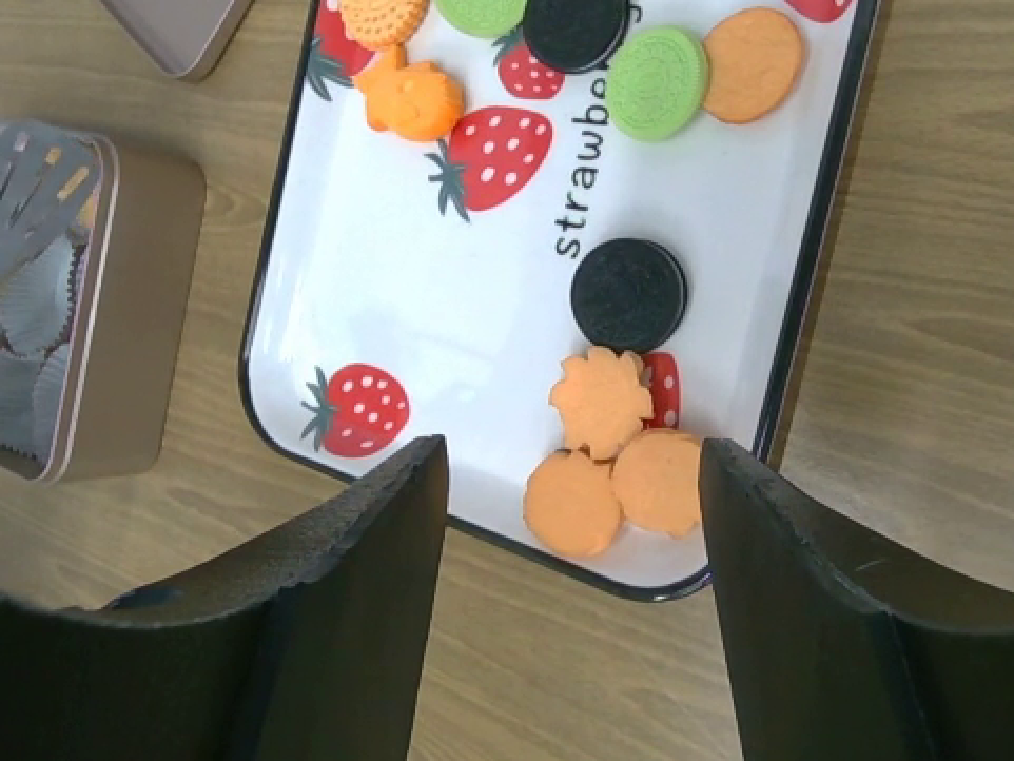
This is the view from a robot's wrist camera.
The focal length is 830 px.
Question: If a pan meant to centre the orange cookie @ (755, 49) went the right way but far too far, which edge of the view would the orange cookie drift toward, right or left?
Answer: left

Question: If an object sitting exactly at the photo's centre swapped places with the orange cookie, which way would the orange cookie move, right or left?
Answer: left

